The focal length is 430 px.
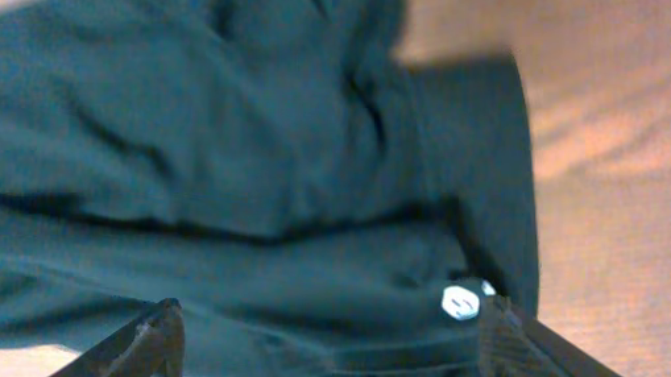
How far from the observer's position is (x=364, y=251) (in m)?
0.274

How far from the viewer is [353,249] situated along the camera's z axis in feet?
0.902

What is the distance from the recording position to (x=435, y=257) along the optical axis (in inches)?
10.38

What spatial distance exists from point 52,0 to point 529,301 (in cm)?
40.0

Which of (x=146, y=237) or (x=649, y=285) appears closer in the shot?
(x=649, y=285)

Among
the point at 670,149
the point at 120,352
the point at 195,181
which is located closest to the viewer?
the point at 120,352

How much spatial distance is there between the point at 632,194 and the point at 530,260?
68mm

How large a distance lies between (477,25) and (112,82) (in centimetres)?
25.8

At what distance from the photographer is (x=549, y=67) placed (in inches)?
10.02

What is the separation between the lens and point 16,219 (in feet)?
1.068

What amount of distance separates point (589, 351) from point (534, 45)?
0.601 feet

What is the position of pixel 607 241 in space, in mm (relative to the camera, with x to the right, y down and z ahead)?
(158, 31, 250)

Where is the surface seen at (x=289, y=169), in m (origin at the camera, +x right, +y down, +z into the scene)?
(-0.031, -0.013, 0.285)

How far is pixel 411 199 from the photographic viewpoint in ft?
0.885

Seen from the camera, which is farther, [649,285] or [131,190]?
[131,190]

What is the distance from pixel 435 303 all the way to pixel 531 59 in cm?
15.9

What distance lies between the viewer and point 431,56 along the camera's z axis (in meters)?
0.267

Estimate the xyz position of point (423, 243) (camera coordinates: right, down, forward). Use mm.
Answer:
(54, 34, 266)

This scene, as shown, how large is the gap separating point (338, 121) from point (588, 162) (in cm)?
15.2

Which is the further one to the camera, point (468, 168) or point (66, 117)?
point (66, 117)

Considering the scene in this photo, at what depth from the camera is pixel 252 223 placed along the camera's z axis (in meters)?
0.290

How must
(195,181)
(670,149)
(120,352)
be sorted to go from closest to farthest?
(120,352) < (670,149) < (195,181)

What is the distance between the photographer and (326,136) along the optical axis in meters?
0.280
